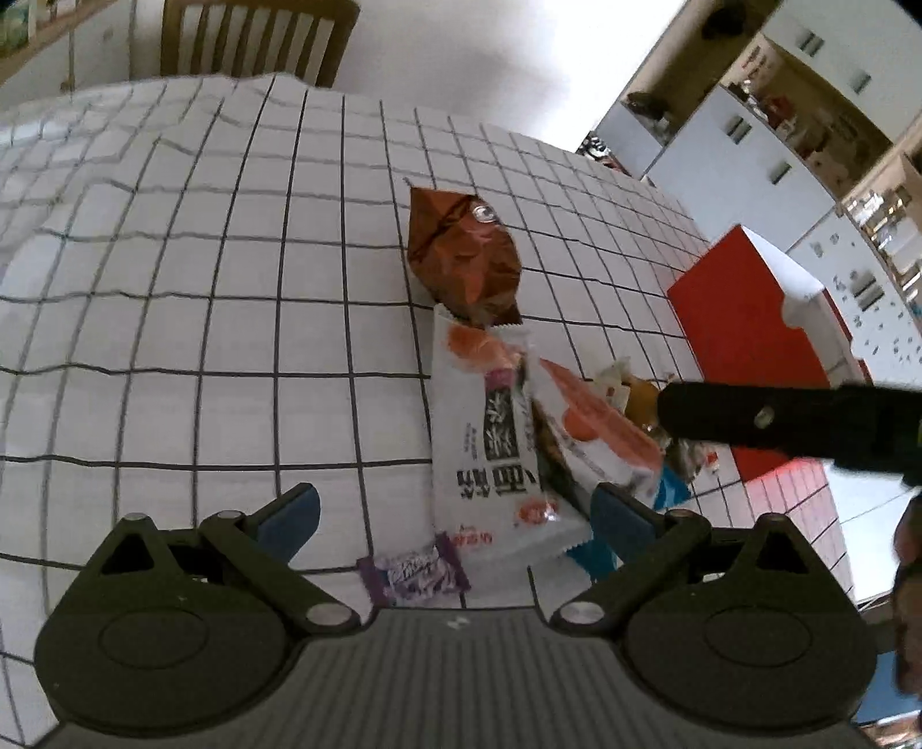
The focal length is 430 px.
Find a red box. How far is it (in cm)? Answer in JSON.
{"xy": [749, 323], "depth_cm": 30.0}
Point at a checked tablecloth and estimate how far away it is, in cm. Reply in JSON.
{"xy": [173, 323], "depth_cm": 18.3}
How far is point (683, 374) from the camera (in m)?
0.328
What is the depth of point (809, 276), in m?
0.392
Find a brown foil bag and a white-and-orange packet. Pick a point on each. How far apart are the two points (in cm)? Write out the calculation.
Brown foil bag: at (464, 253), depth ~ 21.0 cm
White-and-orange packet: at (599, 432), depth ~ 16.5 cm
Gap in the image plane ~ 10.0 cm
Depth gap = 21.0 - 16.5 = 4.5 cm
Distance = sqrt(gap in the image plane**2 + depth gap**2) = sqrt(10.0**2 + 4.5**2) = 11.0 cm
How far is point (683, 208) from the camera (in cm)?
55.3
